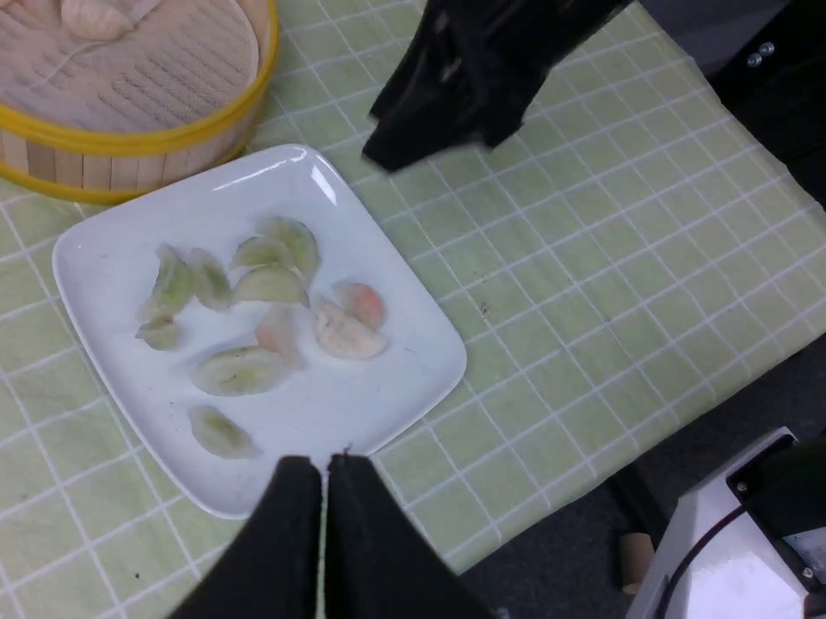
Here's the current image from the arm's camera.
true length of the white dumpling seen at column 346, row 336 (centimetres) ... 5
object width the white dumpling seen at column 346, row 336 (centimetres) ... 3
